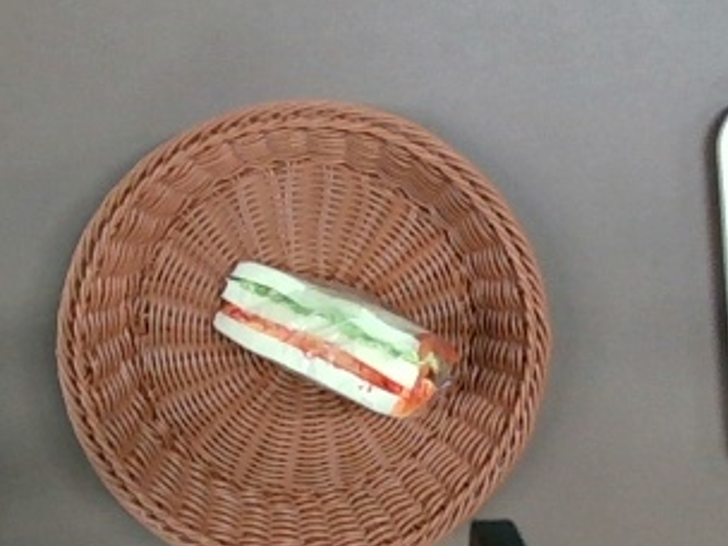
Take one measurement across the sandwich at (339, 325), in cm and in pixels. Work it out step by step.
Actual size ≈ 5.2 cm
Opposite edges: (313, 379), (354, 295)
Size in the image = √((354 - 313)² + (379 - 295)²) = 93 px
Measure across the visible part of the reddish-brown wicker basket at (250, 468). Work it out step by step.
Actual size ≈ 29.4 cm
Opposite edges: (58, 338), (549, 338)
Size in the image = 549 - 58 = 491 px
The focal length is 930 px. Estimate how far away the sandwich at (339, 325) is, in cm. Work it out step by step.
Depth = focal length · actual size / size in the image = 930 · 5.2 / 93 = 52.0 cm
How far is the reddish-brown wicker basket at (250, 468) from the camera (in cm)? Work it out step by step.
Depth = focal length · actual size / size in the image = 930 · 29.4 / 491 = 55.7 cm
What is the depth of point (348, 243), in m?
0.589
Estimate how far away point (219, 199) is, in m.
0.582
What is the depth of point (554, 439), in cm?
62.7
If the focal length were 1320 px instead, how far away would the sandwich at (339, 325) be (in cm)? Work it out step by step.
Depth = focal length · actual size / size in the image = 1320 · 5.2 / 93 = 73.8 cm
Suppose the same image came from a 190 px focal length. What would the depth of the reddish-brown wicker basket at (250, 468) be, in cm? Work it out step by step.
Depth = focal length · actual size / size in the image = 190 · 29.4 / 491 = 11.4 cm
